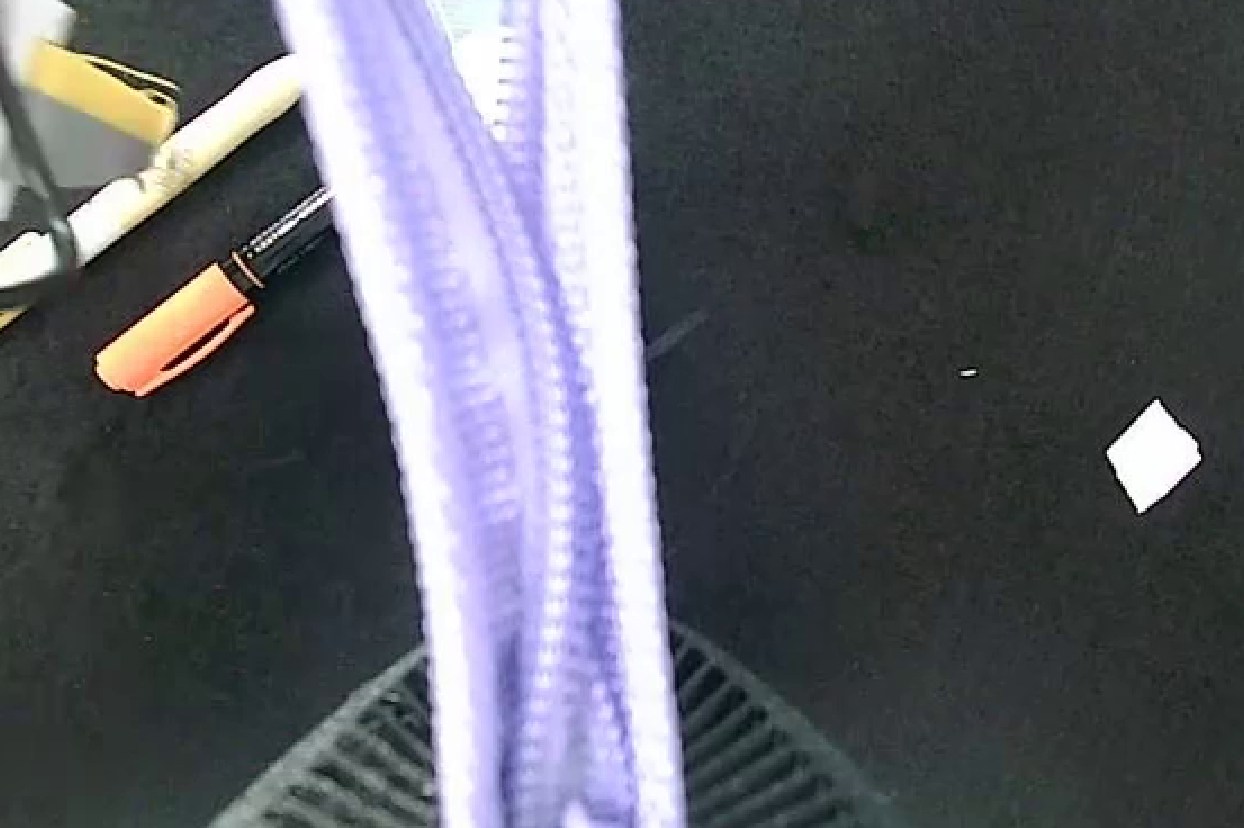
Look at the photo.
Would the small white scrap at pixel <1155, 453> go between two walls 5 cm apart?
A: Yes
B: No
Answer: A
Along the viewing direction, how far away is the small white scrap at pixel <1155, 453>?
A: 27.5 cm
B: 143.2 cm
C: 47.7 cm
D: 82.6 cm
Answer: A
